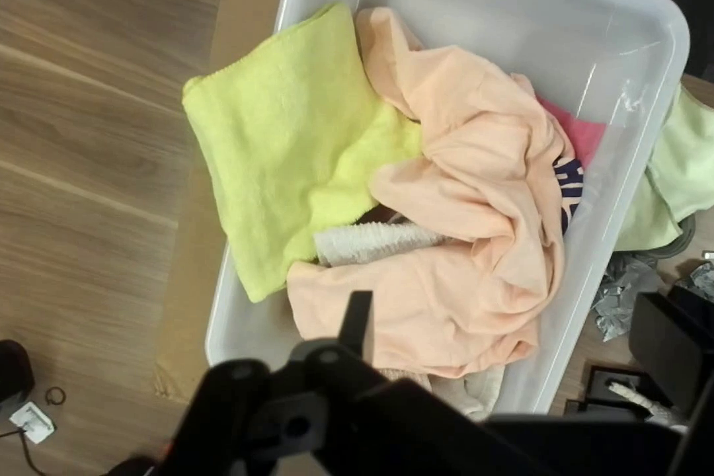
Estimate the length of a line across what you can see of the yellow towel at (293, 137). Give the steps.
Actual span ≈ 13.4 cm
Edge pixels: (248, 53), (342, 226)
Apparent span = √((342 − 248)² + (226 − 53)²) = 197 px
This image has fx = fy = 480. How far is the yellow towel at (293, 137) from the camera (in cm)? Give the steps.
Depth = focal length × actual span / apparent span = 480 × 13.4 / 197 = 32.6 cm
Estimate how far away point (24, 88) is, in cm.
69.3
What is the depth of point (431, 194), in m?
0.342
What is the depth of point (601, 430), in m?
0.093
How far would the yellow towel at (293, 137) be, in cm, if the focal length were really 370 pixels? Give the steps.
Depth = focal length × actual span / apparent span = 370 × 13.4 / 197 = 25.2 cm
